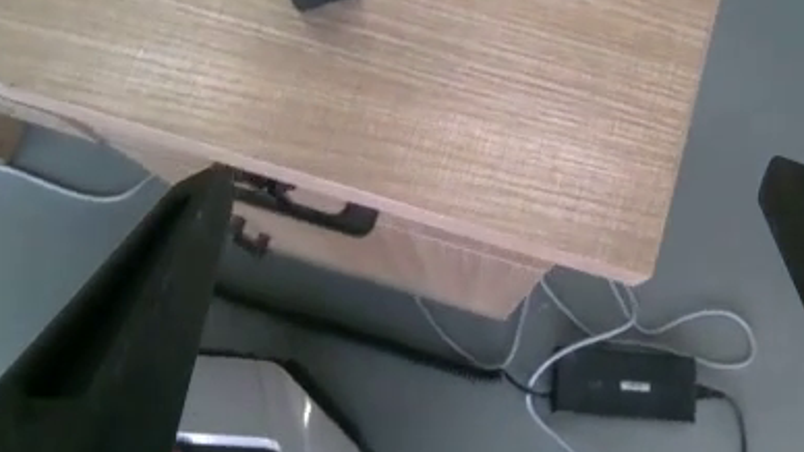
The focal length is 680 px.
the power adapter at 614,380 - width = 3.8 in
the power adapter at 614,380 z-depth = 38.4 in
